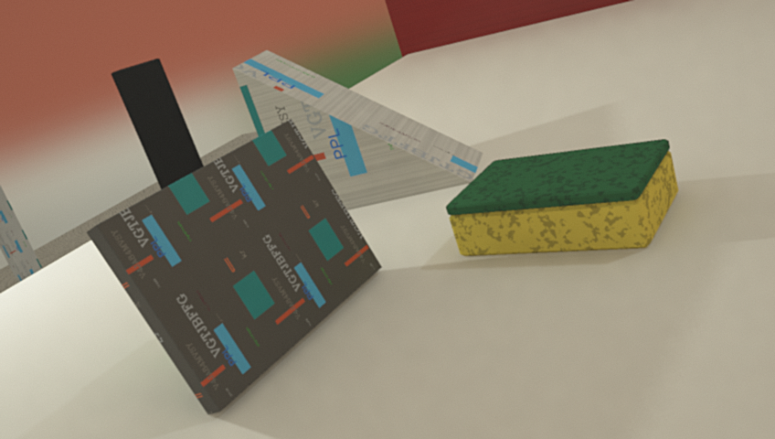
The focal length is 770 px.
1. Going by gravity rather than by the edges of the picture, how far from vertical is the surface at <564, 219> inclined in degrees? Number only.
0
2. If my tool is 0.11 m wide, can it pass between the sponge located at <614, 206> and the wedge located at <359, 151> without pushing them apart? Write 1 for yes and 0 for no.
0
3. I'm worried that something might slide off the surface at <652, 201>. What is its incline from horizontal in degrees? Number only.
90
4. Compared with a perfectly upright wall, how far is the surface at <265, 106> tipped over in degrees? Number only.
0
